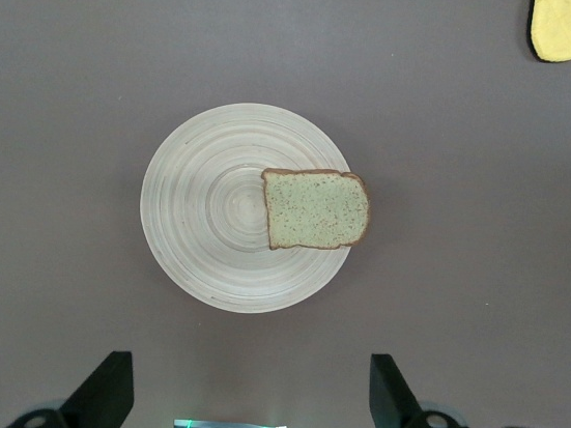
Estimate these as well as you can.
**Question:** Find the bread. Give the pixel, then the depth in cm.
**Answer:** (x=315, y=208), 54.3 centimetres

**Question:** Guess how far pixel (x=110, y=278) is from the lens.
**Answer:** Estimated at 61.4 centimetres.

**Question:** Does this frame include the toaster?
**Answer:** No

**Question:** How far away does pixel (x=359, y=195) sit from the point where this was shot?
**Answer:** 52.3 centimetres, roughly.

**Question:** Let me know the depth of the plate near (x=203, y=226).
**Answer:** Roughly 58.1 centimetres from the viewpoint.

